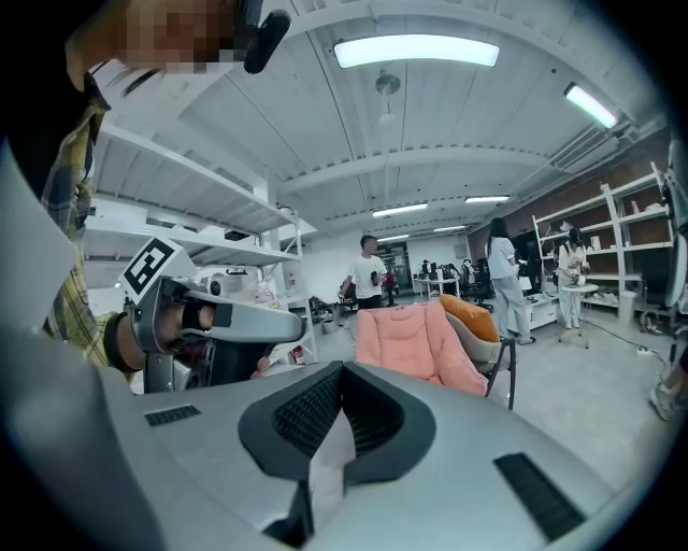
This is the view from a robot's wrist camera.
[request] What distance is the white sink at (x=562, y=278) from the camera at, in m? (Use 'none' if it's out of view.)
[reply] none
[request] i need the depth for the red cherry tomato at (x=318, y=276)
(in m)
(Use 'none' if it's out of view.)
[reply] none
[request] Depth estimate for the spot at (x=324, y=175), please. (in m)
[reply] Its depth is about 2.26m.
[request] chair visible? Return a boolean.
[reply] True
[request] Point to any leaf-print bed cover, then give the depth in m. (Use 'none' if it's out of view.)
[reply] none
